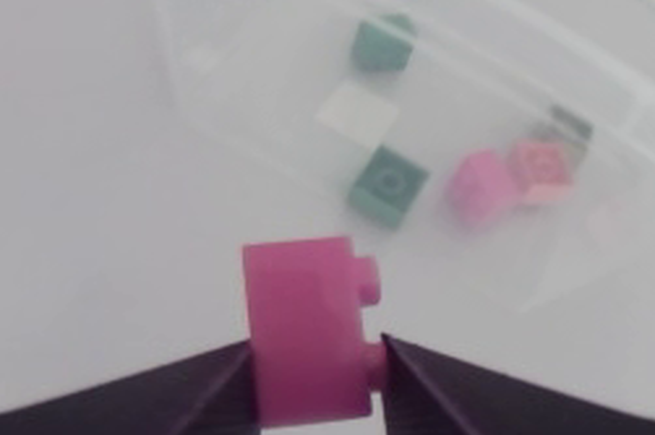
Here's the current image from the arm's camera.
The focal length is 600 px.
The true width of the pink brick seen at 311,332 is 0.7 inches.
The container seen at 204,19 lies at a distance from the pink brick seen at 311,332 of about 7.1 inches.
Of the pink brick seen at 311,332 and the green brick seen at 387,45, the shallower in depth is the pink brick.
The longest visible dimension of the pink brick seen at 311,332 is 1.2 inches.
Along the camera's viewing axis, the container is 9.4 inches out.
